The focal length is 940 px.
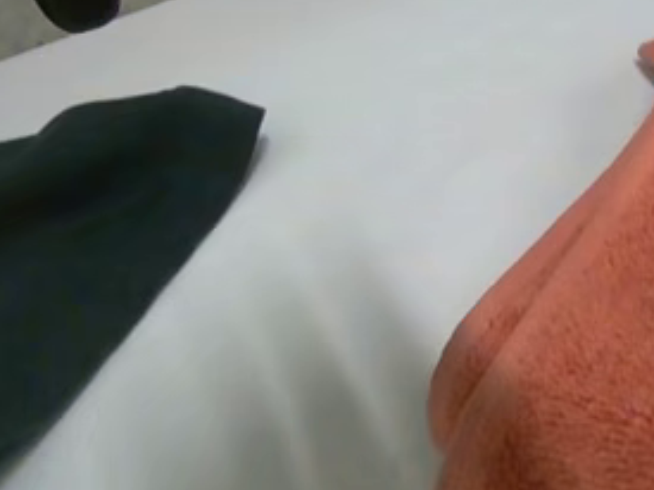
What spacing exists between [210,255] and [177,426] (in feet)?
0.286

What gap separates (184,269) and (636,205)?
16.8 centimetres

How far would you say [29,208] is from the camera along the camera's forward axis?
376 mm

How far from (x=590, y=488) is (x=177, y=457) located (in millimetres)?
121

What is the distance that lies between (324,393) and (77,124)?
0.613ft

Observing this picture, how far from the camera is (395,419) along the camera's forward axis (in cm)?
25.3

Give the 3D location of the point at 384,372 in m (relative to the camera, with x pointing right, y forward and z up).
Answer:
(0.017, 0.269, -0.037)

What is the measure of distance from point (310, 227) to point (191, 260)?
45 mm

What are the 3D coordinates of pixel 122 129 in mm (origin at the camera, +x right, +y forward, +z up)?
(-82, 394, 47)

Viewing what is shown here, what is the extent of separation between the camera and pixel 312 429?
259mm

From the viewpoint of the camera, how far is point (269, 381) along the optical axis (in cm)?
28.2

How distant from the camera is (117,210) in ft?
1.232

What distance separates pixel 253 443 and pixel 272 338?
0.044 meters

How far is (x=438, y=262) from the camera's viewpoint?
0.997 feet

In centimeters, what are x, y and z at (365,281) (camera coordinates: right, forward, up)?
(1.3, 30.7, -1.2)

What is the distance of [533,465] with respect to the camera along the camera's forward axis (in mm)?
201

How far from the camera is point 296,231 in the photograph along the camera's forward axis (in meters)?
0.345

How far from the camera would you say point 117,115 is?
400mm
